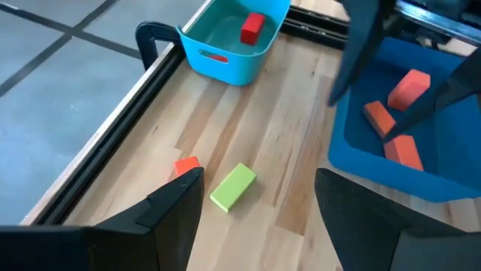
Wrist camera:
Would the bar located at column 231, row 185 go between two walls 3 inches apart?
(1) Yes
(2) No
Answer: 1
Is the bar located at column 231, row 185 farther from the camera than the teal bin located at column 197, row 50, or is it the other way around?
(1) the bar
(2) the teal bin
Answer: 2
